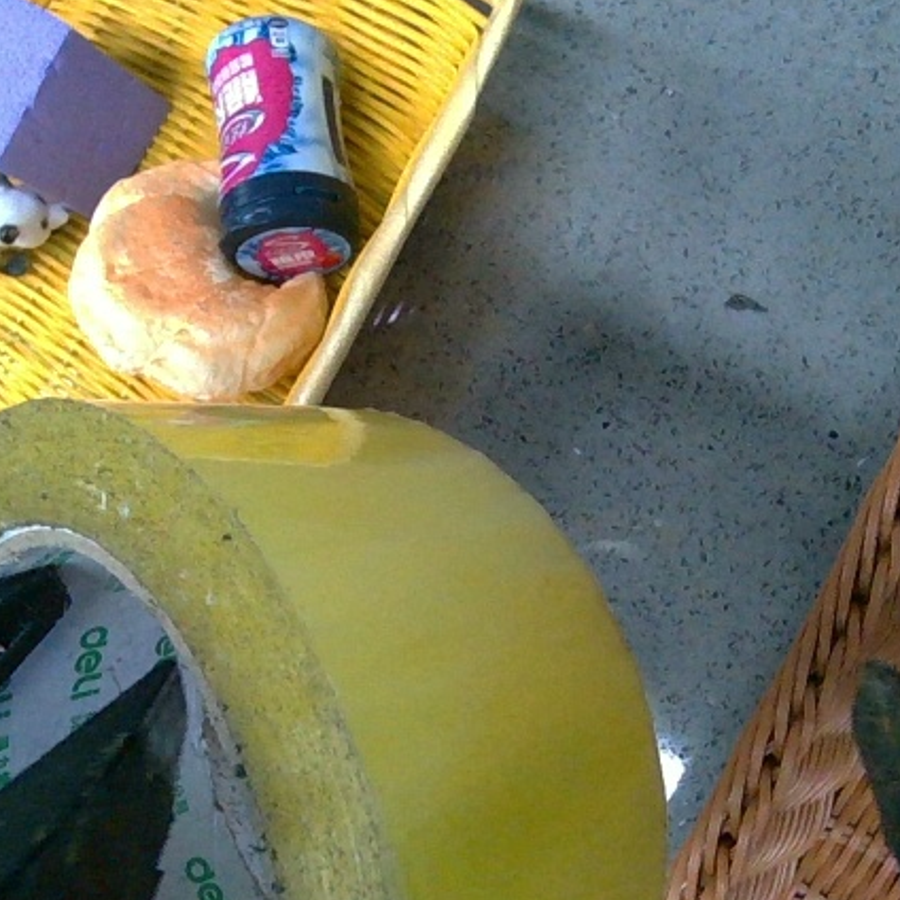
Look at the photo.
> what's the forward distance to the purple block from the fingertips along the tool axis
Approximately 26.0cm
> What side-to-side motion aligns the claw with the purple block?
Left by 16.1cm
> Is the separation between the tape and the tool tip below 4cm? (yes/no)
Yes
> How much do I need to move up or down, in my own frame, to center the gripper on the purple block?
Up by 4.7cm
